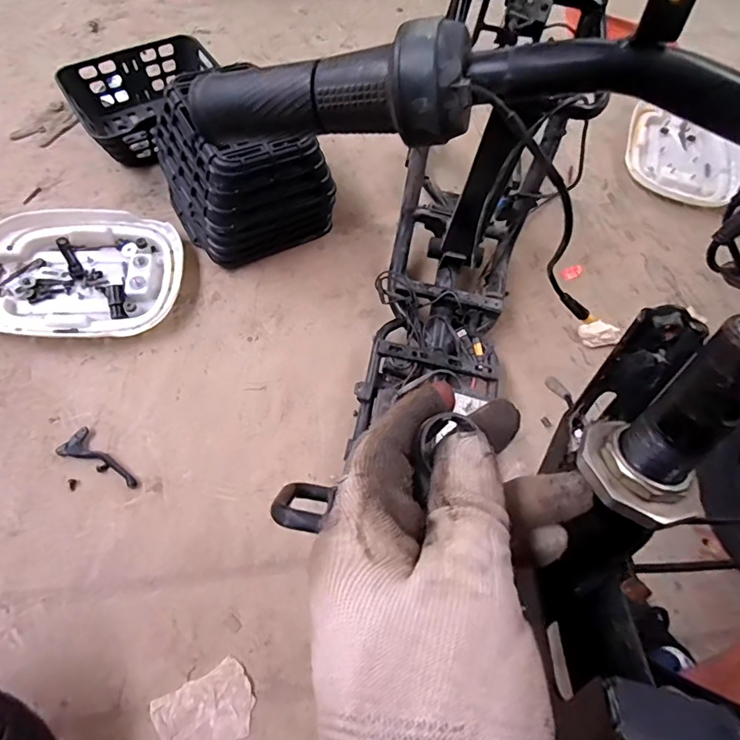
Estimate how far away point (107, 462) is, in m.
0.714
